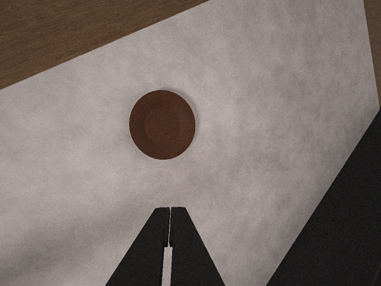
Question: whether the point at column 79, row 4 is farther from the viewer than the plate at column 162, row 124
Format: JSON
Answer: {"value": true}

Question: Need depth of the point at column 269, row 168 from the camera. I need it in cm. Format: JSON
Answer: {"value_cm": 56.6}

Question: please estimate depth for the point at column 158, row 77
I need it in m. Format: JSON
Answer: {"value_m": 0.369}

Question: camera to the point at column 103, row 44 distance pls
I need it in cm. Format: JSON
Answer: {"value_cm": 90.9}

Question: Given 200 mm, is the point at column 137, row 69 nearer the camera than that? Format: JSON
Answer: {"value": false}

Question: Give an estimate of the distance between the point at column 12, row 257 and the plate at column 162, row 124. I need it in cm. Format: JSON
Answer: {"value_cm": 33.8}

